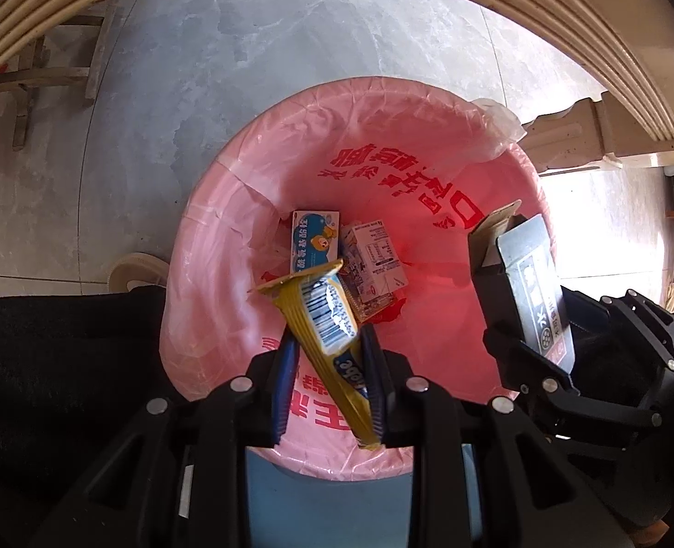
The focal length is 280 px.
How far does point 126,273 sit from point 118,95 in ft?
1.031

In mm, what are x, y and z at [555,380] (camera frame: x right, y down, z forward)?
(92, 46, 87)

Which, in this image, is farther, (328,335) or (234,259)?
(234,259)

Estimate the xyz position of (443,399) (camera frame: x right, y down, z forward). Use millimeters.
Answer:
(30, 36, 71)

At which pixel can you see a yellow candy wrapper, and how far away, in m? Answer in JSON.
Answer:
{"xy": [326, 321], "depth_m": 0.105}

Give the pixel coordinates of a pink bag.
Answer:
(239, 224)

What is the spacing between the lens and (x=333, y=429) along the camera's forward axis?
0.639ft

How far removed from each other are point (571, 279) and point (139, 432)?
81.9cm

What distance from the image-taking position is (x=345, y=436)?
19.1 cm

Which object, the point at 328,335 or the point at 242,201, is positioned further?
the point at 242,201

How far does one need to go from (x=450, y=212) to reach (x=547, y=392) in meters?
0.204

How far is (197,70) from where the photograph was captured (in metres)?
0.326

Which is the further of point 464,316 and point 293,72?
point 293,72

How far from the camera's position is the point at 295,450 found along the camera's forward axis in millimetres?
155

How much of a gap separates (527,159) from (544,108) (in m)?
0.581

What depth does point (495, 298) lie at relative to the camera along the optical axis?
0.121 m

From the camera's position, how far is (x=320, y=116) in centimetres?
13.3

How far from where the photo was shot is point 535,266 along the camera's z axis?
119 millimetres

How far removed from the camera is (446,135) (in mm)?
162
